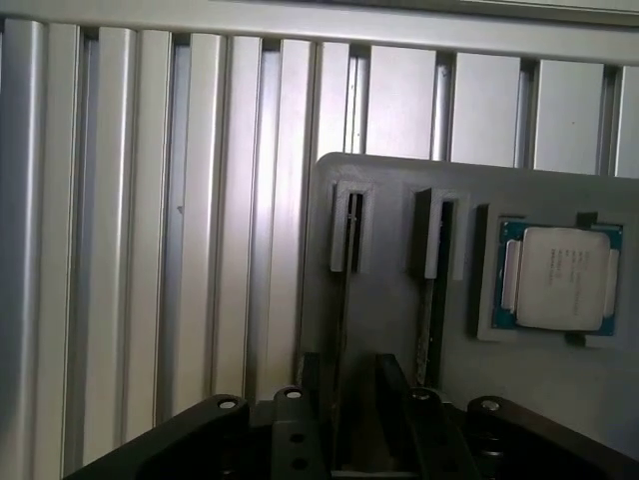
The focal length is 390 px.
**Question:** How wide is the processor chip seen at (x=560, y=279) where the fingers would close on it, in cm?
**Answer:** That'd be about 5.0 cm.

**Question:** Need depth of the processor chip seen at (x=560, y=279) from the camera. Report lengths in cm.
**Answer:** 16.1 cm or so.

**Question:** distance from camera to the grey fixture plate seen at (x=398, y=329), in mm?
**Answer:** Around 173 mm.

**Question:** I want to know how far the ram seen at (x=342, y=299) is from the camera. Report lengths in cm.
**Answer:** That's 16.8 cm.

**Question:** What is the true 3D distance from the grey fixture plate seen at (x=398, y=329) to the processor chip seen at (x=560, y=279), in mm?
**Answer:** Approximately 70 mm.

